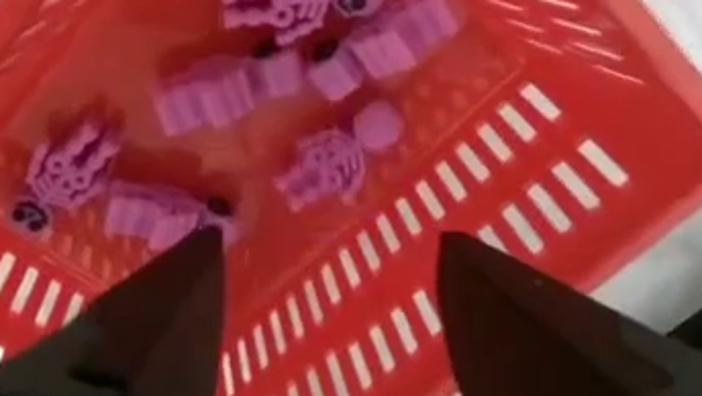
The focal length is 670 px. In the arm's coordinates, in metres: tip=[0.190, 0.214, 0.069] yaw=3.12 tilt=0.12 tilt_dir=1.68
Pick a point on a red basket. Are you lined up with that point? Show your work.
Red basket: pixel (288, 80)
Where the gripper would land: (312, 111)
Gap right in the image ≈ -0.006 m
Gap up in the image ≈ 0.010 m
Image right, in the arm's axes = (cos(yaw), sin(yaw)) = (cos(3.12), sin(3.12)) = (-1.000, 0.022)
Image up, in the arm's axes = (-sin(yaw), cos(yaw)) = (-0.022, -1.000)
Move = gap right · image right + gap up · image up = -0.006 · (-1.000, 0.022) + 0.010 · (-0.022, -1.000) = (0.006, -0.010) m
Goal = tip + move = (0.190, 0.214) + (0.006, -0.010) = (0.196, 0.204) m
Length of the move = √(0.006² + (-0.010)²) = 0.012 m
Lined up (within 0.02 m)? 0.012 < 0.02, so yes
